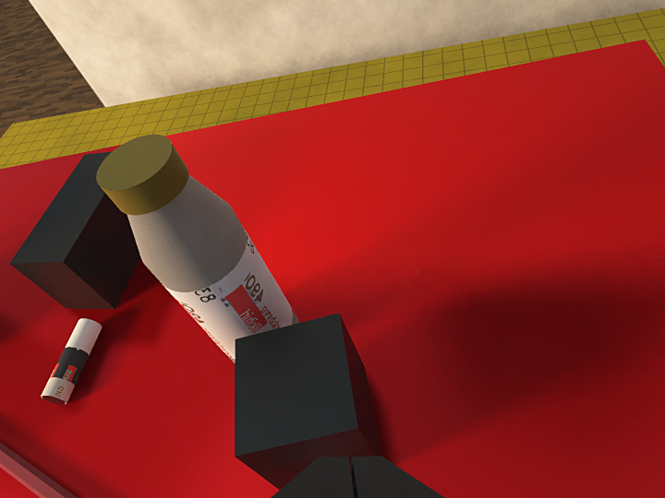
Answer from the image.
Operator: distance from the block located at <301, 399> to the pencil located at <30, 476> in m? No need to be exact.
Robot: 0.17 m.
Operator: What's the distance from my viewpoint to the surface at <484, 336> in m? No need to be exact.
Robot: 0.25 m.
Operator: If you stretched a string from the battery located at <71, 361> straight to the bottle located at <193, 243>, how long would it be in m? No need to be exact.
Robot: 0.16 m.
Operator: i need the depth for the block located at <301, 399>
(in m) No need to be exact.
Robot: 0.19 m.
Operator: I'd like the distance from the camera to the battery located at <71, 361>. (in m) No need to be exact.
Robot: 0.29 m.
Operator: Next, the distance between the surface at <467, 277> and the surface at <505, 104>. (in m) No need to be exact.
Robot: 0.15 m.
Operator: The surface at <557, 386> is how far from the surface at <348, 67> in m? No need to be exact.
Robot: 0.32 m.
